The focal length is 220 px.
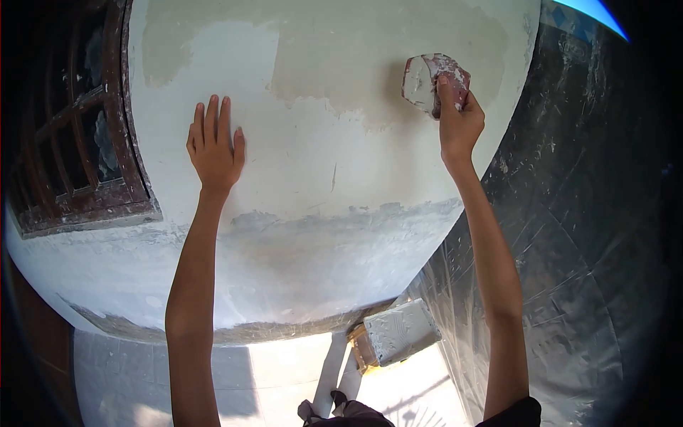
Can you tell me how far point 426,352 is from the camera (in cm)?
120.5

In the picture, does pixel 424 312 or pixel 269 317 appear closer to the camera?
pixel 269 317

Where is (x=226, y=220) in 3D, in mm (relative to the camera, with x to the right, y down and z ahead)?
(-254, 4, 438)

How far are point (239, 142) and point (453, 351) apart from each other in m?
1.542

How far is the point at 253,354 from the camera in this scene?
115.2 cm

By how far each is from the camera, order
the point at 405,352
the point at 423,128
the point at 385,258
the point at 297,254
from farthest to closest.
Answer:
the point at 405,352
the point at 385,258
the point at 297,254
the point at 423,128

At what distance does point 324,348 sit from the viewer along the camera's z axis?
4.208 ft

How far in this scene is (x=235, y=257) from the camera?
525 millimetres

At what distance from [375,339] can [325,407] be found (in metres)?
0.626

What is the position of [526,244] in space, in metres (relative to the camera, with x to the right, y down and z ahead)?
(0.639, 0.089, 0.550)

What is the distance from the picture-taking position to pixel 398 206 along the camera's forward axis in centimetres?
57.4

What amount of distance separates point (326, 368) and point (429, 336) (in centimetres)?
68.4

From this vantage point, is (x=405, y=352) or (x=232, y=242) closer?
(x=232, y=242)

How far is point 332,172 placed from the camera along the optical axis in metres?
0.439

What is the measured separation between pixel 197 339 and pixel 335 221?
410mm

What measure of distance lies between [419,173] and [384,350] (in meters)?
0.852

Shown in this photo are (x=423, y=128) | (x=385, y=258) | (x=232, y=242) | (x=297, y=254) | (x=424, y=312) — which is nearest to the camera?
(x=423, y=128)

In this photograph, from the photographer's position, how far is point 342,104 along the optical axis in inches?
13.44

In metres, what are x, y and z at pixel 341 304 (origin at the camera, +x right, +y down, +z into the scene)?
(0.002, 0.410, 0.986)

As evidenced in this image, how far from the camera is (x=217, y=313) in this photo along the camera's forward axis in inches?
29.34

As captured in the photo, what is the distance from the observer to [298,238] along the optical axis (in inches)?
21.50

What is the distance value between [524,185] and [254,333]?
1.406 metres

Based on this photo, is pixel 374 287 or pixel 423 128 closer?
pixel 423 128
